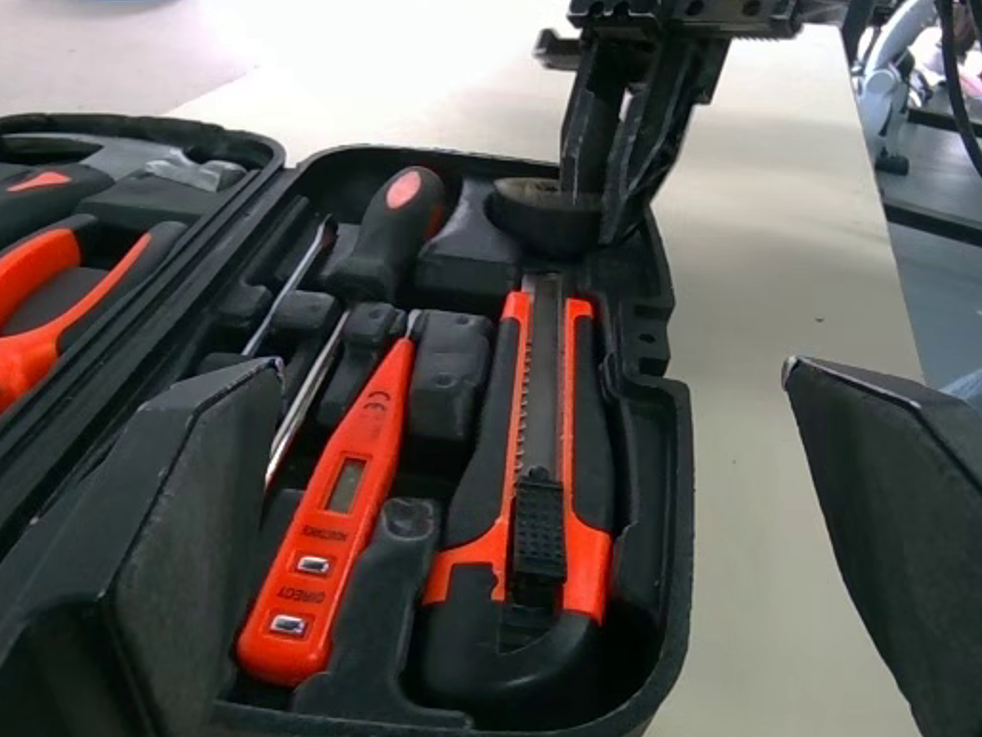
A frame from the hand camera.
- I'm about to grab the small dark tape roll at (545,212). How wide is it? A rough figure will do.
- 0.04 m
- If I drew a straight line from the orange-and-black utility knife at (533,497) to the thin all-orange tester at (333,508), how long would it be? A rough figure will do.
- 0.04 m
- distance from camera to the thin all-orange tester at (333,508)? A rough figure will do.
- 0.17 m
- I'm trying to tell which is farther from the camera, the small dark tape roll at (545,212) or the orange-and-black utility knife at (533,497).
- the small dark tape roll
